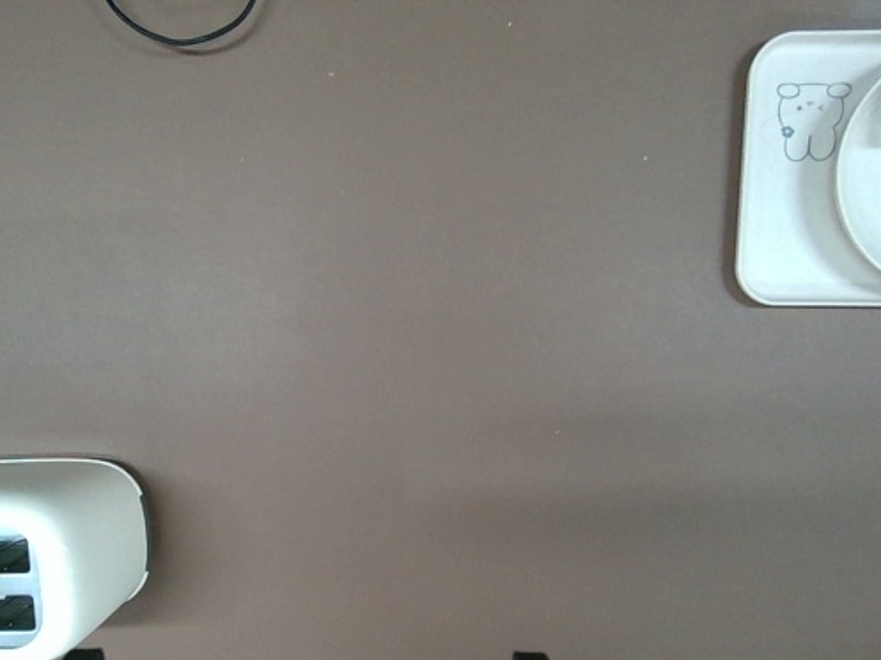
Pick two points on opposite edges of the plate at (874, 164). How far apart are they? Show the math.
Physical size ≈ 14.4 cm
Opposite edges: (874, 86), (874, 265)
Size in pixels = 265 − 86 = 179 px
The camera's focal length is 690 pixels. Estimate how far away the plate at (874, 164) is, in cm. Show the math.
Distance = focal length × physical size / size in pixels = 690 × 14.4 / 179 = 55.5 cm
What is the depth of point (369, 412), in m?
0.616
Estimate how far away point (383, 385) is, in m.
0.613
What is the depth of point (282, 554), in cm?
63.4
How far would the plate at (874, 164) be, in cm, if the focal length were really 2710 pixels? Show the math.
Distance = focal length × physical size / size in pixels = 2710 × 14.4 / 179 = 218.0 cm
